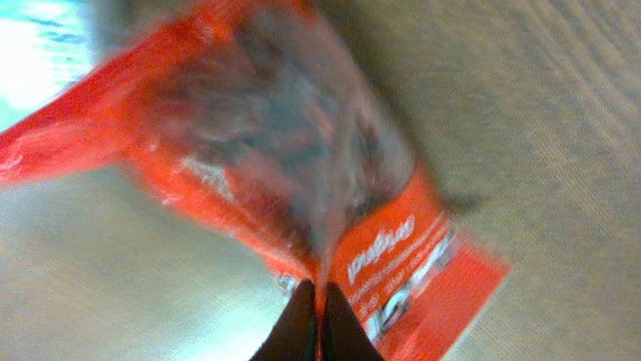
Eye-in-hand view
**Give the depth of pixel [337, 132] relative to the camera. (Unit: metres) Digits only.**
0.143

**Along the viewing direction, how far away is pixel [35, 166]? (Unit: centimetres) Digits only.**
14.2

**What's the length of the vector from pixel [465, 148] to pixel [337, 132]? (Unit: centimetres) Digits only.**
6.0

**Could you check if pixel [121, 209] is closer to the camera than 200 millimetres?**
Yes.

